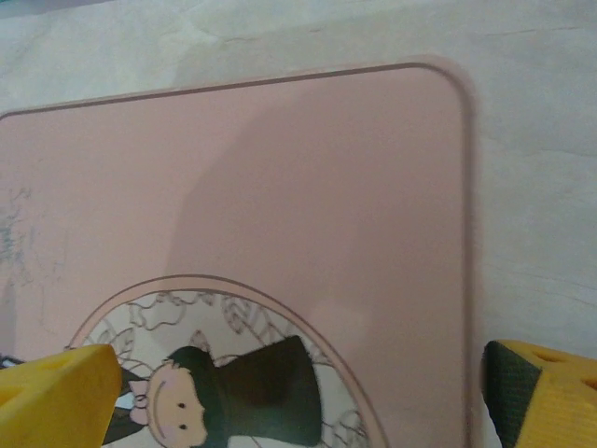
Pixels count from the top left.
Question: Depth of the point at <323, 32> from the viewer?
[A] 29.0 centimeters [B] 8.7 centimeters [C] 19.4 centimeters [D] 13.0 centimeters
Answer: C

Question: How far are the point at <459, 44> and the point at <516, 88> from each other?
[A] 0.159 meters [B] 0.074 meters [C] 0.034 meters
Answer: C

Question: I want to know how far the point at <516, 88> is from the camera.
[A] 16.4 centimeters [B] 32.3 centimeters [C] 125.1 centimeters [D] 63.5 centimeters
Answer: A

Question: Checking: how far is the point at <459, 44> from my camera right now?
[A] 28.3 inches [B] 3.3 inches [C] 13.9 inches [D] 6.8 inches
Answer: D

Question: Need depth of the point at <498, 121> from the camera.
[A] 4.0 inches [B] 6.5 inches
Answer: B

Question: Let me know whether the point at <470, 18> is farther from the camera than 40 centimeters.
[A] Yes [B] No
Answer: B

